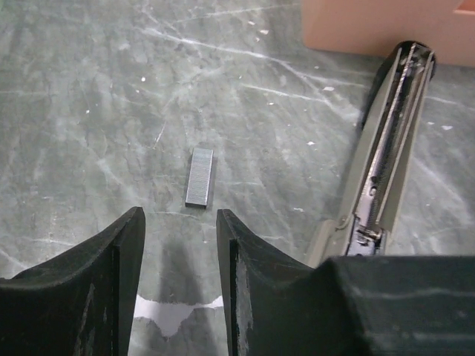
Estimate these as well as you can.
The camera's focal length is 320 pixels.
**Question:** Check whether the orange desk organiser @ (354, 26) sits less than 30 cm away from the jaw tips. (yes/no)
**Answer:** Yes

